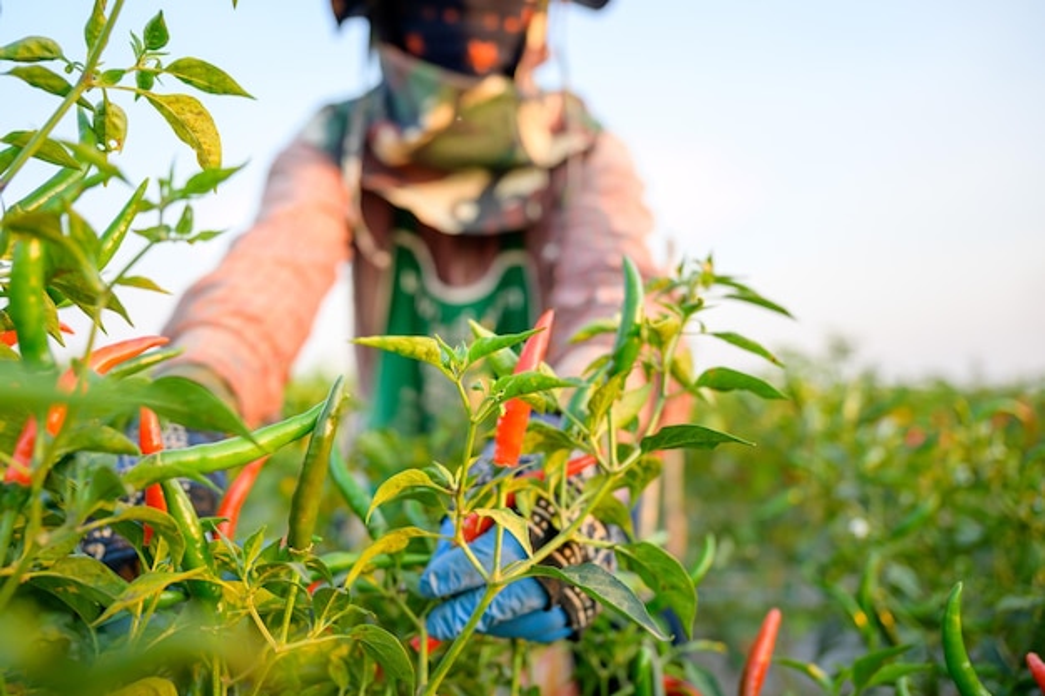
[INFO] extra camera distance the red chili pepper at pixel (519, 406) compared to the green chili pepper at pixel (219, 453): 110 mm.
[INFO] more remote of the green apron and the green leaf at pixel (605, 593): The green apron.
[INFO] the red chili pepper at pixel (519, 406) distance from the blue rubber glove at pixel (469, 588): 137 mm.
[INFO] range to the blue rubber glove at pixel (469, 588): 805 mm.
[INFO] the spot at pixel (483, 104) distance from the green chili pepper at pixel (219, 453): 1112 mm.
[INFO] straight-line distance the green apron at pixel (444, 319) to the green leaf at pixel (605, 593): 1245 mm.
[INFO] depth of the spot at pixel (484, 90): 1670 mm.
